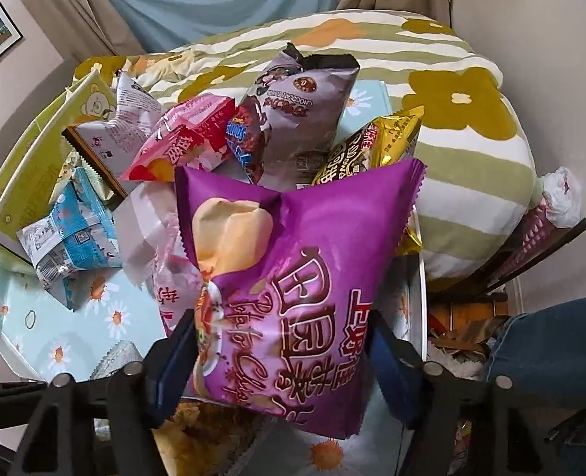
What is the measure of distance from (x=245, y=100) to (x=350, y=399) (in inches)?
7.20

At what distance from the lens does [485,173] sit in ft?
1.232

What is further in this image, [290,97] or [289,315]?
[290,97]

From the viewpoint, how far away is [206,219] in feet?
0.320

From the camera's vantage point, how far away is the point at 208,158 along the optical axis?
0.203m

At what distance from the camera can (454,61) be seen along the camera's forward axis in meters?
0.504

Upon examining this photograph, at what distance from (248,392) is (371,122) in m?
0.155

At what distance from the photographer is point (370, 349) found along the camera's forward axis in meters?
0.098

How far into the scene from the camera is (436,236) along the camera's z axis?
1.463 feet

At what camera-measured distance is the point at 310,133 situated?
146 mm

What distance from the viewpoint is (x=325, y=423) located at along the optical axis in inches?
3.67

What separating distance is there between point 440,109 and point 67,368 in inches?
28.29

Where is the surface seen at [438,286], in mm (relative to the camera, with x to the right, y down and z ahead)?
(342, 111, 555)

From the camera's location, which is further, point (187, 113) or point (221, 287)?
point (187, 113)

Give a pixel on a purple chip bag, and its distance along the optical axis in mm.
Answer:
[294, 280], 90 mm

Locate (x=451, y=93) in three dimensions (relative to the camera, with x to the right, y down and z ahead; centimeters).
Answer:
(35.3, -32.1, 45.5)

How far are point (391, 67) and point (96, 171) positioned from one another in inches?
26.51

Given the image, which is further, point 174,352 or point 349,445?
point 349,445
